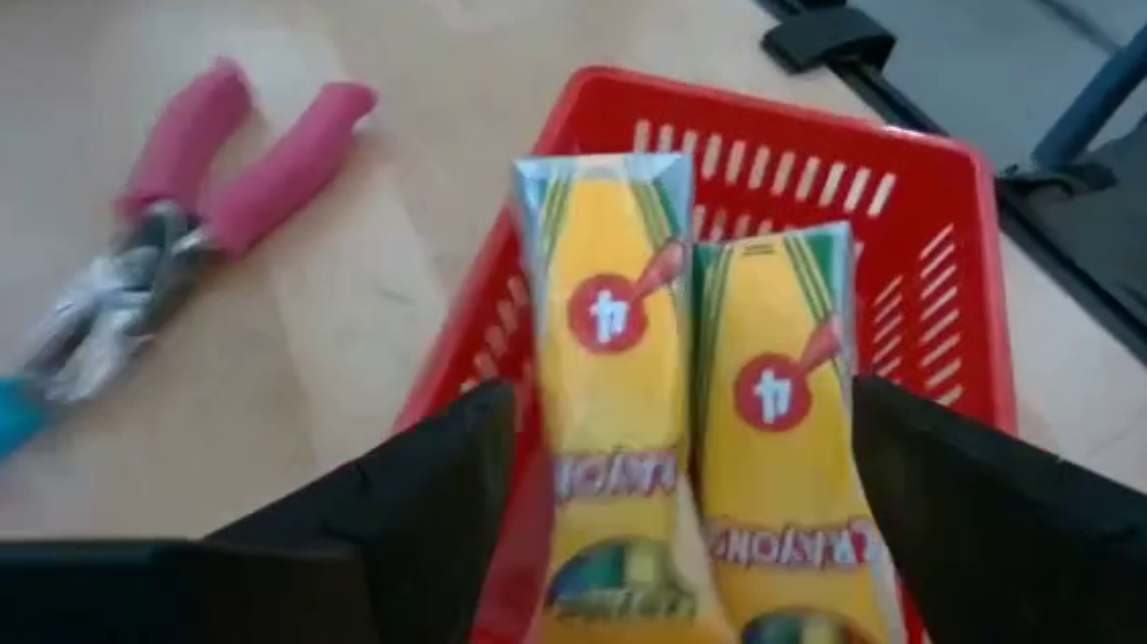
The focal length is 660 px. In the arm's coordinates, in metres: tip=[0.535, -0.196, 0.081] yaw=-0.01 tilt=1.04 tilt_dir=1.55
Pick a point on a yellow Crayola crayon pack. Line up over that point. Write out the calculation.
Yellow Crayola crayon pack: at (604, 204)
Where the gripper would land: (676, 410)
Offset right in the image ~ -0.013 m
Offset up in the image ~ 0.035 m
Image right, in the arm's axes = (cos(yaw), sin(yaw)) = (cos(-0.01), sin(-0.01)) = (1.000, -0.010)
Image up, in the arm's axes = (-sin(yaw), cos(yaw)) = (0.010, 1.000)
Move = offset right * image right + offset up * image up = -0.013 * (1.000, -0.010) + 0.035 * (0.010, 1.000) = (-0.013, 0.035) m
Target = tip + move = (0.535, -0.196) + (-0.013, 0.035) = (0.522, -0.161) m
Length of the move = sqrt((-0.013)**2 + 0.035**2) = 0.037 m
Lined up before moving (within 0.02 m)? 0.037 >= 0.02, so no
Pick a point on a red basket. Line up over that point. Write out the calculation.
Red basket: at (799, 166)
Where the gripper would land: (676, 410)
Offset right in the image ~ 0.041 m
Offset up in the image ~ 0.089 m
Image right, in the arm's axes = (cos(yaw), sin(yaw)) = (cos(-0.01), sin(-0.01)) = (1.000, -0.010)
Image up, in the arm's axes = (-sin(yaw), cos(yaw)) = (0.010, 1.000)
Move = offset right * image right + offset up * image up = 0.041 * (1.000, -0.010) + 0.089 * (0.010, 1.000) = (0.042, 0.089) m
Target = tip + move = (0.535, -0.196) + (0.042, 0.089) = (0.577, -0.107) m
Length of the move = sqrt(0.042**2 + 0.089**2) = 0.098 m
Lined up before moving (within 0.02 m)? 0.098 >= 0.02, so no
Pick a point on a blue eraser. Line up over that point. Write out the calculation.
Blue eraser: at (3, 416)
Where the gripper would land: (676, 410)
Offset right in the image ~ -0.166 m
Offset up in the image ~ 0.024 m
Image right, in the arm's axes = (cos(yaw), sin(yaw)) = (cos(-0.01), sin(-0.01)) = (1.000, -0.010)
Image up, in the arm's axes = (-sin(yaw), cos(yaw)) = (0.010, 1.000)
Move = offset right * image right + offset up * image up = -0.166 * (1.000, -0.010) + 0.024 * (0.010, 1.000) = (-0.166, 0.026) m
Target = tip + move = (0.535, -0.196) + (-0.166, 0.026) = (0.369, -0.170) m
Length of the move = sqrt((-0.166)**2 + 0.026**2) = 0.168 m
Lined up before moving (within 0.02 m)? 0.168 >= 0.02, so no
